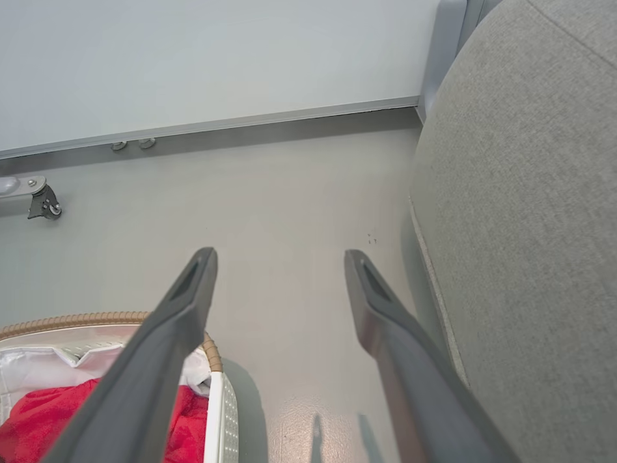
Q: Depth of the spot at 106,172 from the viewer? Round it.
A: 26 inches
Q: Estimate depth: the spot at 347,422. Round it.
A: 14 inches
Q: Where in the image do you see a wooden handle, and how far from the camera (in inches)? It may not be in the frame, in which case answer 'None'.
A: None
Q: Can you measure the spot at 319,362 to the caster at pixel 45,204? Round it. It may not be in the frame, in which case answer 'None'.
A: 23 inches
